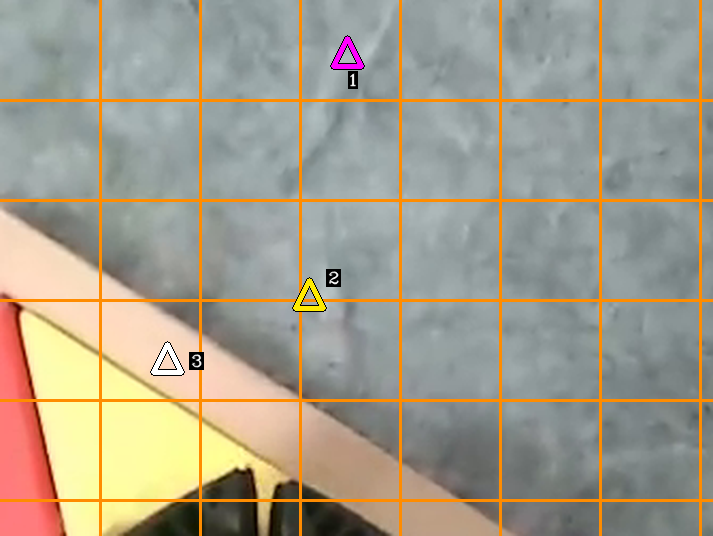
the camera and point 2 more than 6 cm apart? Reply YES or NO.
YES
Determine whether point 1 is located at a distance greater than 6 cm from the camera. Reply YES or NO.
YES
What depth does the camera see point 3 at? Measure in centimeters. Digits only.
13.1
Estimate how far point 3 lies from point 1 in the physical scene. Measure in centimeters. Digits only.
5.3
